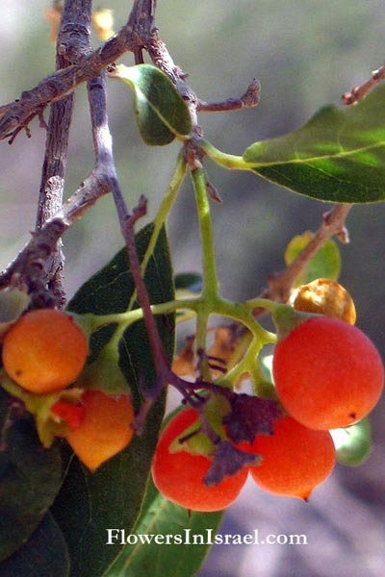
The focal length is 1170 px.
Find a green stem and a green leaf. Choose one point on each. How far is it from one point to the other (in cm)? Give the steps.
Green stem: at (207, 264), depth ≈ 13.1 cm
Green leaf: at (156, 104), depth ≈ 13.4 cm
Gap across the image ≈ 1.9 cm
Depth gap = 13.4 - 13.1 = 0.3 cm
Total distance = √(gap across the image² + depth gap²) = √(1.9² + 0.3²) = 1.9 cm
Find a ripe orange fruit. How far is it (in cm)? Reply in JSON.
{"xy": [191, 472], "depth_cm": 12.0}
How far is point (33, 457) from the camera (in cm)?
12.1
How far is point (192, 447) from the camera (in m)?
0.118
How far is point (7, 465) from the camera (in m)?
0.120
